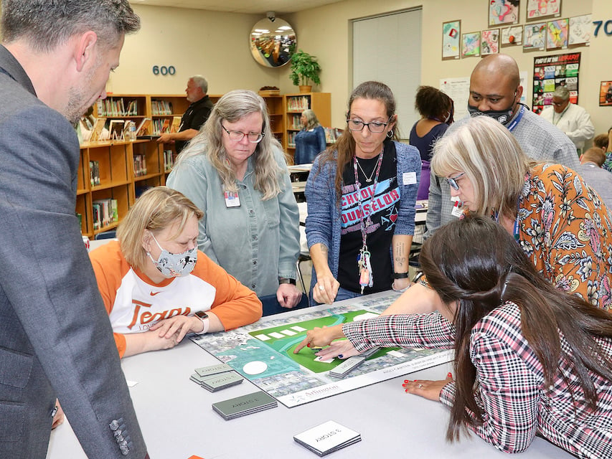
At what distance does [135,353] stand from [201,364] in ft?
0.72

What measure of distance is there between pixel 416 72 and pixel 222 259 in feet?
23.6

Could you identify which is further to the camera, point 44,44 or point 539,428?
point 539,428

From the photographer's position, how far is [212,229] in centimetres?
230

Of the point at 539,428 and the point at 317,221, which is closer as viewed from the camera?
the point at 539,428

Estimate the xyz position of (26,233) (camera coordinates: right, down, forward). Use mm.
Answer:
(-386, 5, 787)

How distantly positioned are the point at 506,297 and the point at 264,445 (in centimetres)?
63

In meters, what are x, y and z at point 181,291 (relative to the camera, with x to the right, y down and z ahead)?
(-0.42, 0.21, 1.92)

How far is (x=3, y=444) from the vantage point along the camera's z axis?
0.90 m

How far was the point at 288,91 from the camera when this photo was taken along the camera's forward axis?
11.6 meters

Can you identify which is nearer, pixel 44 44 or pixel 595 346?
pixel 44 44

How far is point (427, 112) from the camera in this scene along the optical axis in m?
4.82

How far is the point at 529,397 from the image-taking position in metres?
1.16

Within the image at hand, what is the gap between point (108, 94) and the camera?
9141mm

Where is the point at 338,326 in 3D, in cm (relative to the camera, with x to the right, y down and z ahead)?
(10, 30, 175)

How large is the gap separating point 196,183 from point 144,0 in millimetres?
8593

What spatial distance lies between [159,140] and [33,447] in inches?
271

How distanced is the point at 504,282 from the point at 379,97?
3.94 feet

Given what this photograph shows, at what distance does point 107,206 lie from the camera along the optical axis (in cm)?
612

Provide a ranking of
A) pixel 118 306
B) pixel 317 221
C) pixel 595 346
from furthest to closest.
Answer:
pixel 317 221
pixel 118 306
pixel 595 346

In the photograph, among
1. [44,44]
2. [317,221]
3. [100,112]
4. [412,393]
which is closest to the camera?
[44,44]

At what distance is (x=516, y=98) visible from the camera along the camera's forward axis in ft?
8.17

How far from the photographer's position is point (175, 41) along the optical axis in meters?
10.4
